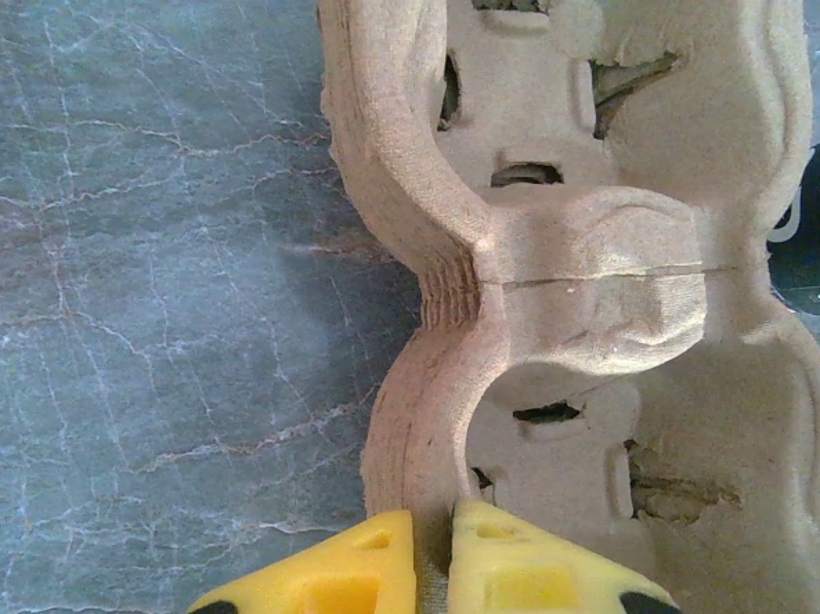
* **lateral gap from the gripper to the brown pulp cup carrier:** 3.6 cm to the right.
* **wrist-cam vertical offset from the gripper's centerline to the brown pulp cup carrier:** 4.9 cm up.
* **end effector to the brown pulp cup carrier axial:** 8.3 cm.
